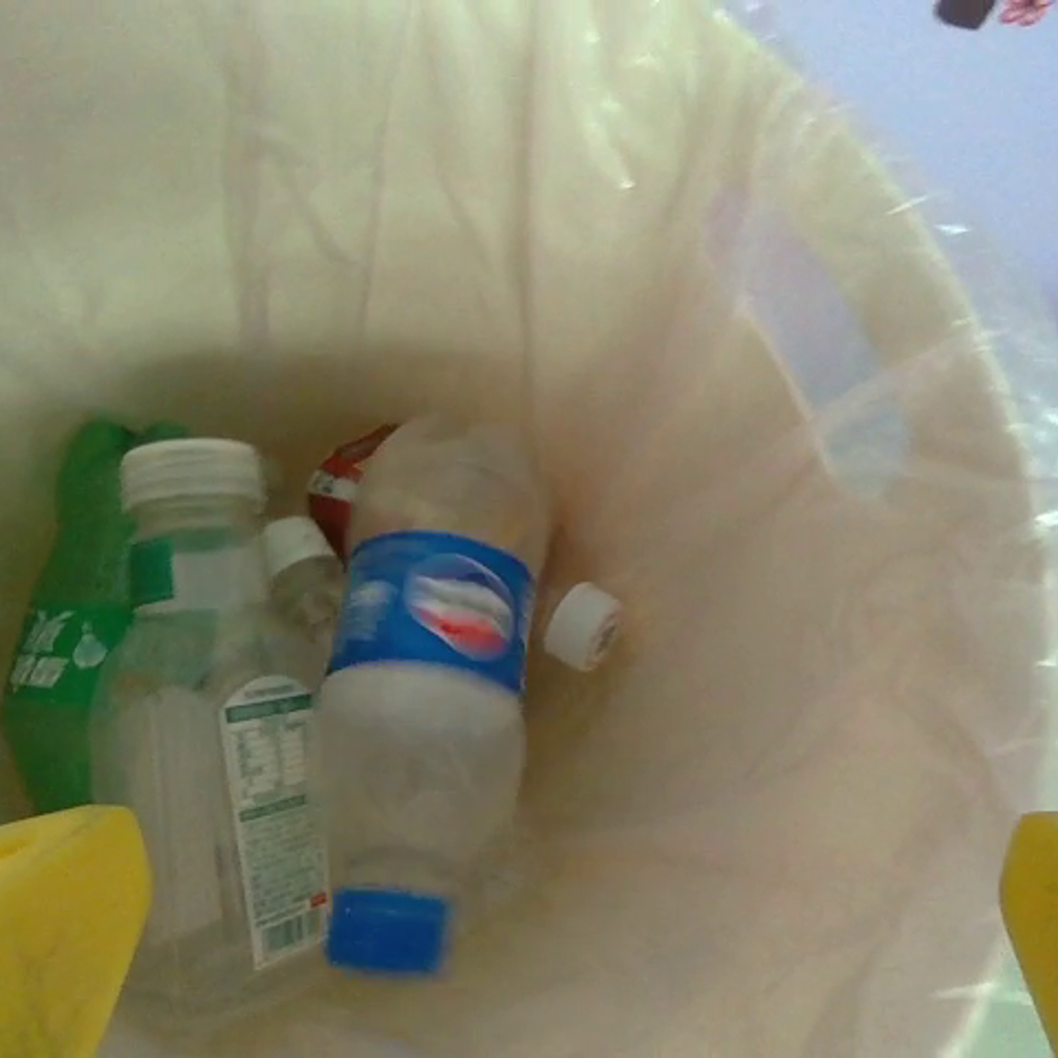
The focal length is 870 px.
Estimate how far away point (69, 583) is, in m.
0.28
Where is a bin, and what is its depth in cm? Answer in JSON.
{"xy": [281, 225], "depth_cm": 26.3}
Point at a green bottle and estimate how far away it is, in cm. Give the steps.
Location: (80, 607)
Edges: (30, 801), (129, 430)
Apparent size = √((129 - 30)² + (801 - 430)²) = 384 px
Physical size ≈ 12.5 cm
Distance from the camera = focal length × physical size / apparent size = 870 × 12.5 / 384 = 28.3 cm
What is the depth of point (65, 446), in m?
0.29
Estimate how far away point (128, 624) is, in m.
0.27
